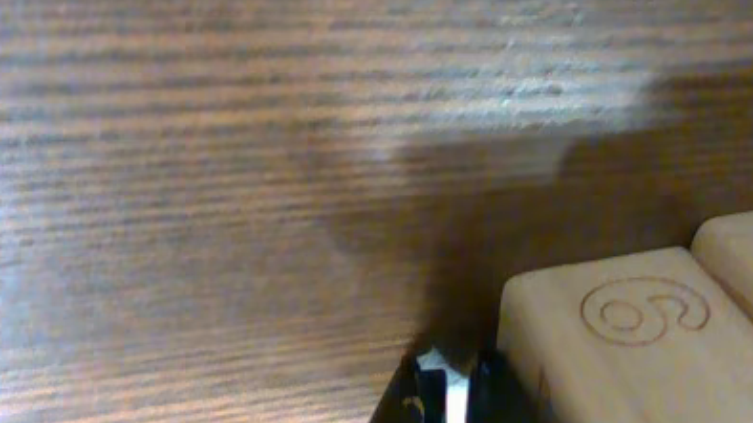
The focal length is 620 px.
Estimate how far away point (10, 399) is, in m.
0.08
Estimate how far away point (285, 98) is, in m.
0.07
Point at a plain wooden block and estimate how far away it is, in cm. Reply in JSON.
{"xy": [652, 372], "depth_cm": 7.3}
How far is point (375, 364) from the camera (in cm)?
9.2
